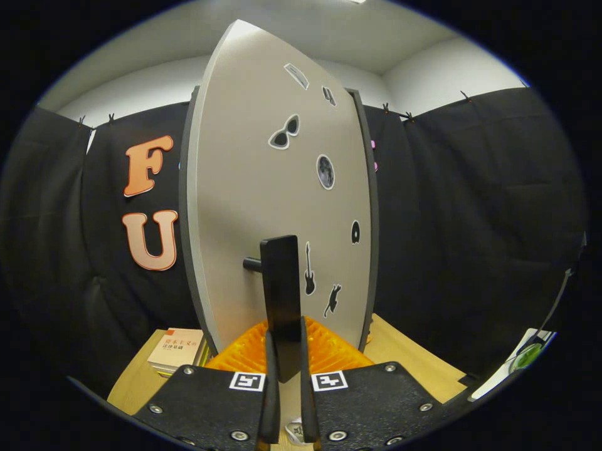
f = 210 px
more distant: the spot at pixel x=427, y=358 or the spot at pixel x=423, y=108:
The spot at pixel x=423, y=108.
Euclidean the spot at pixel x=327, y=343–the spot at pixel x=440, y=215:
108 cm.
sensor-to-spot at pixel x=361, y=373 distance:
6 cm.
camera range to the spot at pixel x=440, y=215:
90 cm.
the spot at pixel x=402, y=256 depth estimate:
99 cm.
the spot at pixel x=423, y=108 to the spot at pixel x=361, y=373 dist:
149 cm.
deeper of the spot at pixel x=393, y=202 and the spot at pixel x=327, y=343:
The spot at pixel x=393, y=202.
